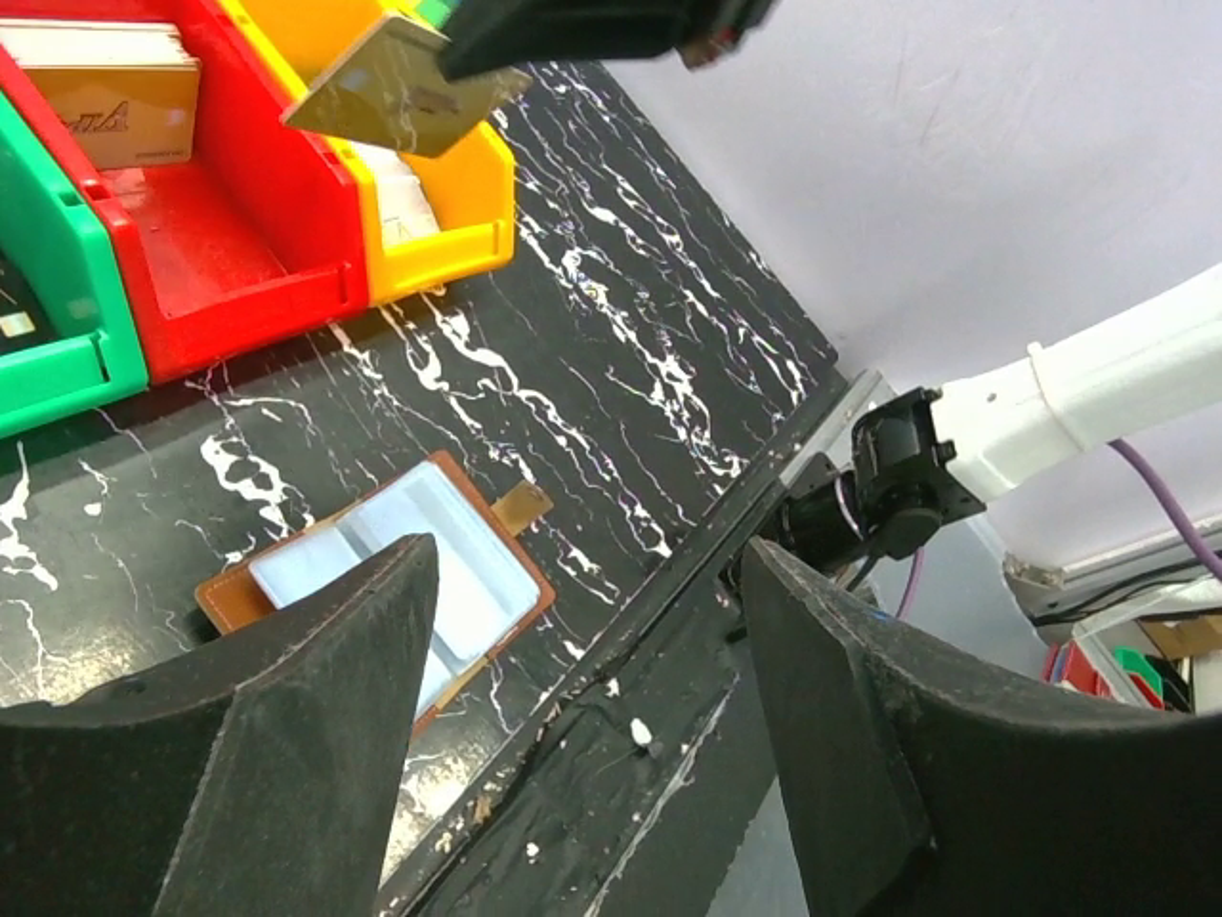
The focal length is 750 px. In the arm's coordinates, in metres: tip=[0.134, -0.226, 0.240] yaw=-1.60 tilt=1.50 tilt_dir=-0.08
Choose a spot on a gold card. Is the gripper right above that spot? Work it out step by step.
Gold card: at (384, 96)
Spot straight below the gripper: (266, 769)
Error right in the image ≈ -0.056 m (as if seen from straight overhead; perspective puts the point's pixel right of the landing spot)
Error up in the image ≈ 0.173 m
Image right, in the arm's axes = (cos(yaw), sin(yaw)) = (cos(-1.60), sin(-1.60)) = (-0.029, -1.000)
Image up, in the arm's axes = (-sin(yaw), cos(yaw)) = (1.000, -0.029)
Move = error right * image right + error up * image up = -0.056 * (-0.029, -1.000) + 0.173 * (1.000, -0.029) = (0.175, 0.051) m
New position = tip + move = (0.134, -0.226) + (0.175, 0.051) = (0.309, -0.175) m
Distance to move = sqrt(0.175^2 + 0.051^2) = 0.182 m
Lined up (within 0.02 m)? 0.182 >= 0.02, so no
